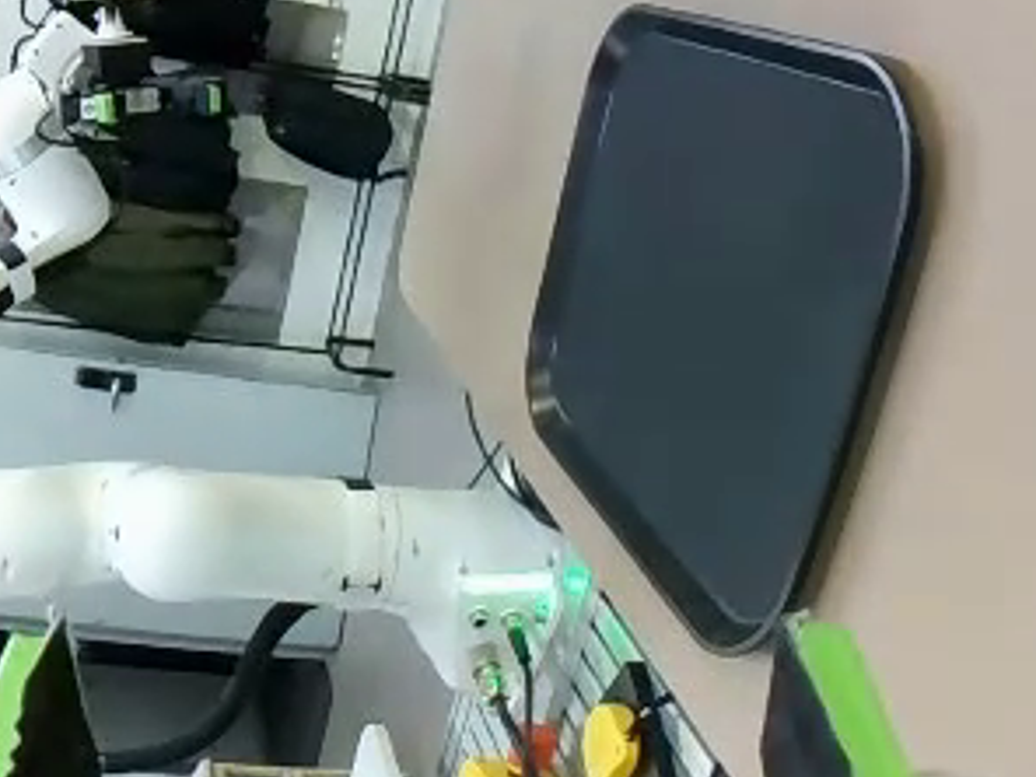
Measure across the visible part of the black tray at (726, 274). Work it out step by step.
Real span ≈ 26.7 cm
Edges: (656, 584), (781, 35)
Apparent span = √((781 − 656)² + (584 − 35)²) = 563 px
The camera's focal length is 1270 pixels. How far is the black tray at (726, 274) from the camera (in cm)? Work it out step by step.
Depth = focal length × real span / apparent span = 1270 × 26.7 / 563 = 60.2 cm
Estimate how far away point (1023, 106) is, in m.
0.403
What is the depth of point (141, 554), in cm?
95.2
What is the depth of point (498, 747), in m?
1.084
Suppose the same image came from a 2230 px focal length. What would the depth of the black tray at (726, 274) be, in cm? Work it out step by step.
Depth = focal length × real span / apparent span = 2230 × 26.7 / 563 = 105.8 cm
